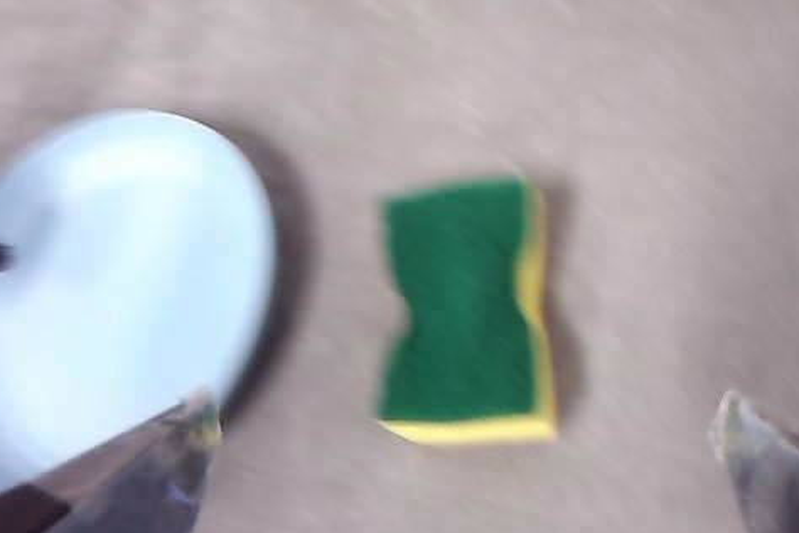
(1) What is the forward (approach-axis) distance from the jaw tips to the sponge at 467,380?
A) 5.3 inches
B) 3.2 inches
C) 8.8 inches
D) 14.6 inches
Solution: A)
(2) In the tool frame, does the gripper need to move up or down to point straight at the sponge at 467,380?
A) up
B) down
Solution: B)
